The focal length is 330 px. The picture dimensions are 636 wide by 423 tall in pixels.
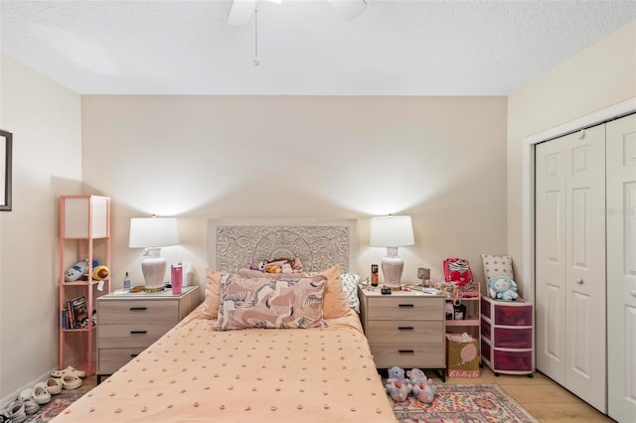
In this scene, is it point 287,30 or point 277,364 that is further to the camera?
point 287,30

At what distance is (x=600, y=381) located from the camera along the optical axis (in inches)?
90.7

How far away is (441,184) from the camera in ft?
10.8

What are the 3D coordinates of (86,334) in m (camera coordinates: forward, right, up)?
(3.16, -2.22, -1.18)

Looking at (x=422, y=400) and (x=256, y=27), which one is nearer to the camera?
(x=256, y=27)

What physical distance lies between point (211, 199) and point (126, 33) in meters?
1.53

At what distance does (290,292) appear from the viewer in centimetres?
245

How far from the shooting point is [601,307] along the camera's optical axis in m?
2.32

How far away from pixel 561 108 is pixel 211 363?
123 inches

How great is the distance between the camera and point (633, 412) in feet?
6.82

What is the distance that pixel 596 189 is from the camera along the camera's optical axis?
236 cm

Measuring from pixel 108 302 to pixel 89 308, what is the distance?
0.37m

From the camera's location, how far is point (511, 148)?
325 cm

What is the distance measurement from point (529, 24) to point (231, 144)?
254 centimetres

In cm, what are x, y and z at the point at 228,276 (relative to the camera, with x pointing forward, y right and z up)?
(262, -71, -52)

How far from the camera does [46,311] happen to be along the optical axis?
2.82 meters

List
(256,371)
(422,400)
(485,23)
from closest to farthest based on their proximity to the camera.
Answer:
(256,371)
(485,23)
(422,400)

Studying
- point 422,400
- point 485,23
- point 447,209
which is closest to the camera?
point 485,23

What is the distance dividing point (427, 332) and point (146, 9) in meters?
3.06

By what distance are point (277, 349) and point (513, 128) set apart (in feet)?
9.75

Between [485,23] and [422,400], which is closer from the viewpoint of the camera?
[485,23]

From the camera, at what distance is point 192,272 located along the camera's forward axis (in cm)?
321

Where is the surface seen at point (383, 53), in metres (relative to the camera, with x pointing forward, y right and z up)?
(2.43, 0.48, 1.17)
